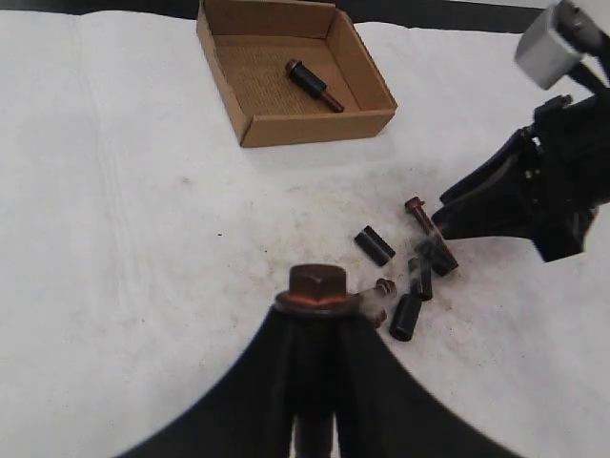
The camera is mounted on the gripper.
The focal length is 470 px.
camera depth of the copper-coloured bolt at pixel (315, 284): 11cm
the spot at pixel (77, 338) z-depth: 29cm
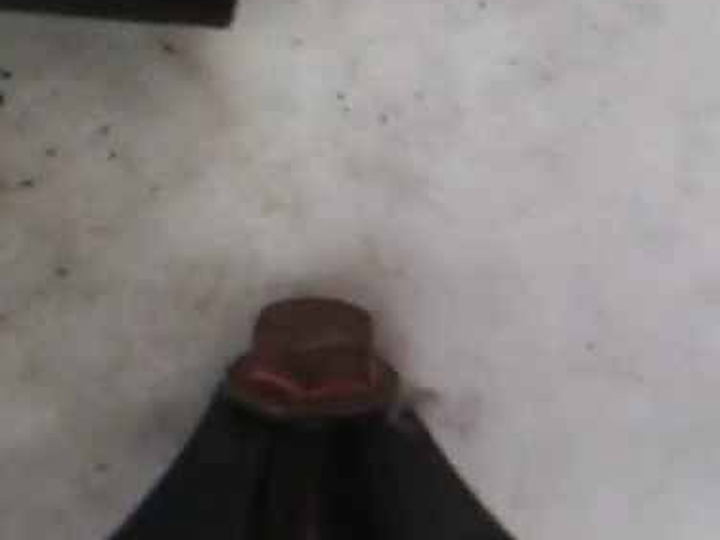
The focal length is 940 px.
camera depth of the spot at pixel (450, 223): 12cm
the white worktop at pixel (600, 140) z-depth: 13cm
